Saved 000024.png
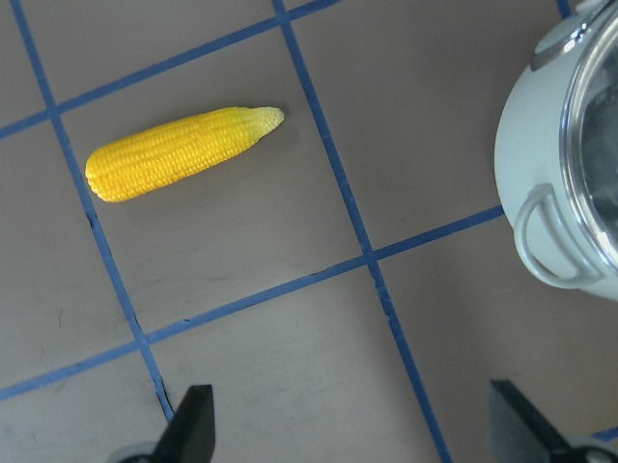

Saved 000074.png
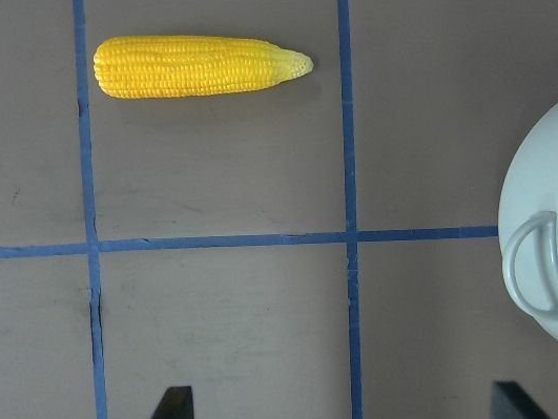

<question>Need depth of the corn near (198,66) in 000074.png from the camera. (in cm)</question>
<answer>~40.4 centimeters</answer>
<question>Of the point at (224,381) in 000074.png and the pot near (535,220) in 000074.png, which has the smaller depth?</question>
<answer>the pot near (535,220) in 000074.png</answer>
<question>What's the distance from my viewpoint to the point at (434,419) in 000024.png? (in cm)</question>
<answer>~42.9 centimeters</answer>
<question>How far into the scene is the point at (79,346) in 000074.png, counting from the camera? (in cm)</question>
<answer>~46.4 centimeters</answer>
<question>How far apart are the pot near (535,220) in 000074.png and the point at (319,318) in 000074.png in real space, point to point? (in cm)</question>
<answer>~20.6 centimeters</answer>
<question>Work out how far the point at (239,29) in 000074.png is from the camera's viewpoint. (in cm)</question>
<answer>~44.5 centimeters</answer>
